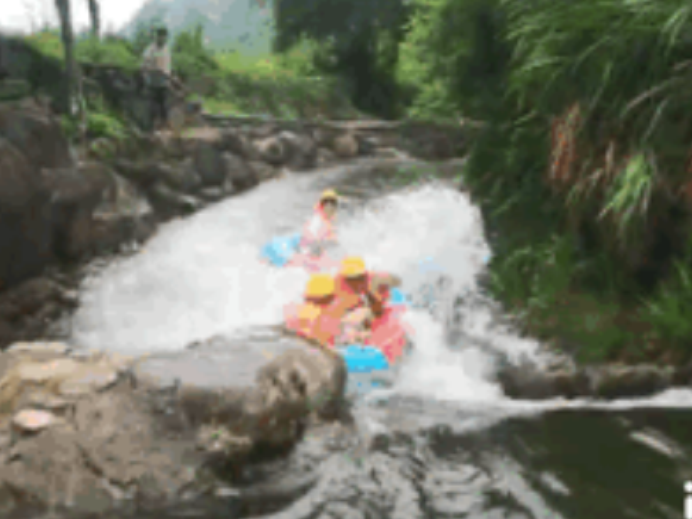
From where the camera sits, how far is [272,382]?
3417 mm

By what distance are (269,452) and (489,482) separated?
1054mm

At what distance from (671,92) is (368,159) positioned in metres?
11.8

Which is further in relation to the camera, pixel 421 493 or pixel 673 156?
pixel 673 156

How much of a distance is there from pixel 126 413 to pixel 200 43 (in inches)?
748

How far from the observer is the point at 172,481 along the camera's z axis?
2.89 metres

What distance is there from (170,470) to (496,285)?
356 cm

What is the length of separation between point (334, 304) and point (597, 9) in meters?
2.75

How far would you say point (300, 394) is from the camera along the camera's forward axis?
3535 millimetres

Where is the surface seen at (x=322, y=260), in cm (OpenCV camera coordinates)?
(-26, 1, 731)

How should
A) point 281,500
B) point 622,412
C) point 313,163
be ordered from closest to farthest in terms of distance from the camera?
1. point 281,500
2. point 622,412
3. point 313,163

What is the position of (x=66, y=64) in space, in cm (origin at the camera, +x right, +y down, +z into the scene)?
(-405, -283, 971)

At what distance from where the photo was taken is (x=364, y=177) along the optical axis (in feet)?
41.1

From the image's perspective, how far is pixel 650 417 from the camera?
3.66 metres

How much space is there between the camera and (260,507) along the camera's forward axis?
2825 millimetres

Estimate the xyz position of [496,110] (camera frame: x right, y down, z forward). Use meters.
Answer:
(1.39, -1.37, 6.06)

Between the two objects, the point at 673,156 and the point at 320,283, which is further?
the point at 320,283

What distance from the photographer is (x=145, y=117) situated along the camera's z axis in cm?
1208

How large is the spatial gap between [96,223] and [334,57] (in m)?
16.5

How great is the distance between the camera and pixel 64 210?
770cm

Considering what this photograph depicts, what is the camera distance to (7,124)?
7.28 m

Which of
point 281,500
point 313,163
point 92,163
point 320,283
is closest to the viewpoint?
point 281,500

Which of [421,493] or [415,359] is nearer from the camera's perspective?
[421,493]
